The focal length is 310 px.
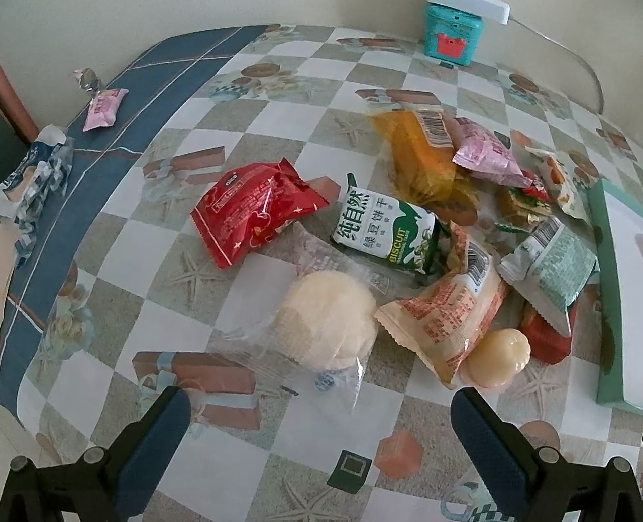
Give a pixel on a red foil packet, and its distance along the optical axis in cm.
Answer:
[254, 209], 20.0 cm

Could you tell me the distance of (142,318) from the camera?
20.3cm

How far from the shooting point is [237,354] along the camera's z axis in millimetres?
189

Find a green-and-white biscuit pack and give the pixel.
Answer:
(383, 232)

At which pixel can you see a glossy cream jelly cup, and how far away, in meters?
[499, 358], 0.150 meters

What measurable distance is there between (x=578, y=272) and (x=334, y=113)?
0.863 ft

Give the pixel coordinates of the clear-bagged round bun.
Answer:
(327, 325)

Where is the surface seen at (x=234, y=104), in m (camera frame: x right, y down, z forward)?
(-0.098, -0.184, 0.316)

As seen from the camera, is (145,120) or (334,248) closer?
(334,248)

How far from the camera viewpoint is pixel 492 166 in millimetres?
199

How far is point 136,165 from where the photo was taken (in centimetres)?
28.2

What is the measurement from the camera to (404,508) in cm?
13.7

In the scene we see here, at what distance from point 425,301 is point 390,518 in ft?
0.443

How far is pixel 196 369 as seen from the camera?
0.606 feet

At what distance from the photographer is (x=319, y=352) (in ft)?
0.502

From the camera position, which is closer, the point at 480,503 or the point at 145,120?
the point at 480,503

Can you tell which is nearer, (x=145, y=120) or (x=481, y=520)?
(x=481, y=520)

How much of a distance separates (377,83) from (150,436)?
1.267 feet

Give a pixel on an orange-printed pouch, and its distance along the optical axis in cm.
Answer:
(450, 317), 15.3 cm

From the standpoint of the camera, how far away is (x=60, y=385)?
6.97 inches

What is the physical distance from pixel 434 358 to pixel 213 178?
9.07 inches

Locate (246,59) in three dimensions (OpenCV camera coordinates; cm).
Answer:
(-10.5, -29.8, 37.3)
